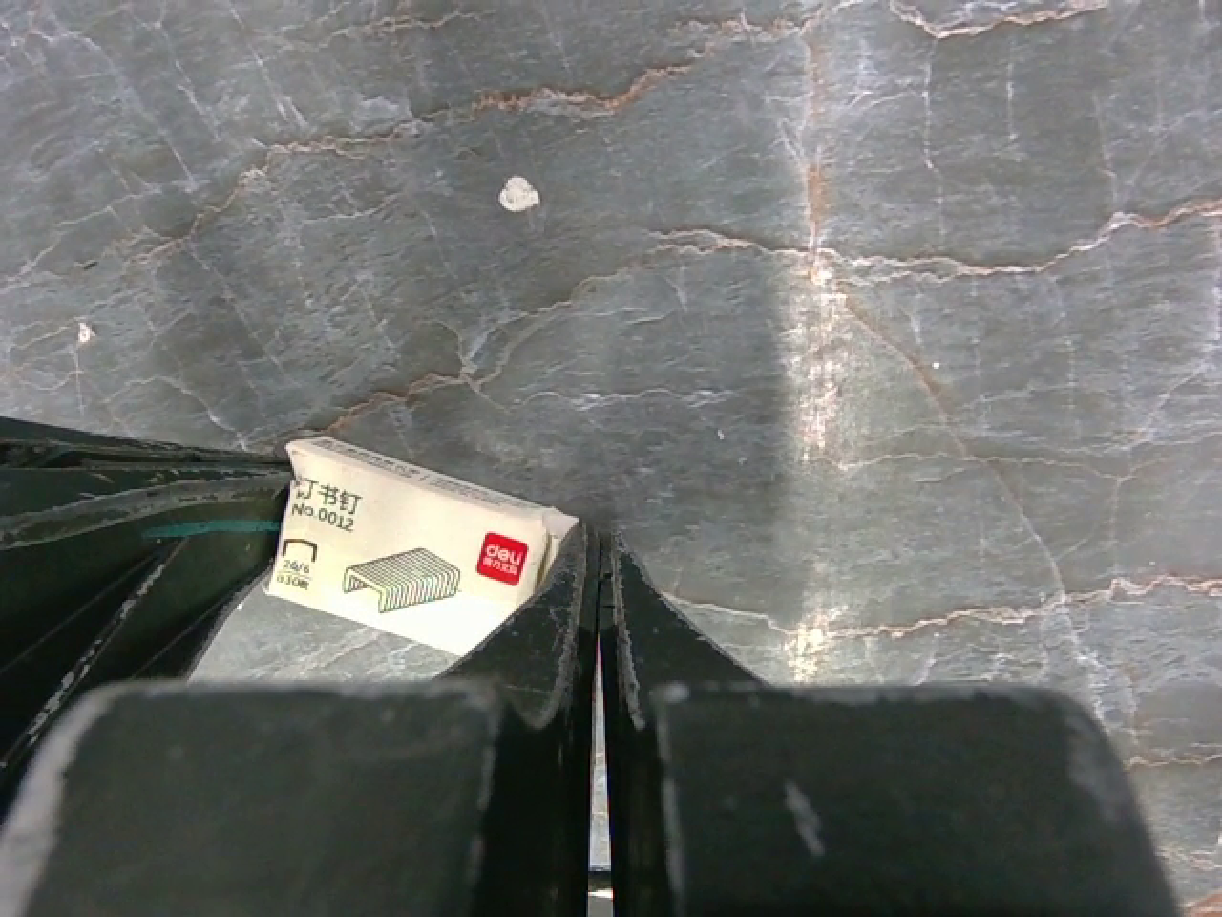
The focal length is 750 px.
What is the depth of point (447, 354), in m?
0.148
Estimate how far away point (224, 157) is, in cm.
14.4
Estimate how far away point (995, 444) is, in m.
0.139
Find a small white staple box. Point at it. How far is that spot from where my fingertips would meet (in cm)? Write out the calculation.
Where the fingertips would meet: pixel (597, 549), depth ≈ 14.9 cm
Small white staple box: pixel (413, 553), depth ≈ 14.3 cm
Ahead = object depth − fingertip depth = 14.3 − 14.9 = -0.6 cm
Right of the fingertips ≈ -3.5 cm
Down from the fingertips ≈ 0.0 cm
Total distance = √(ahead² + right² + down²) = √((-0.6)² + (-3.5)² + 0.0²) = 3.6 cm
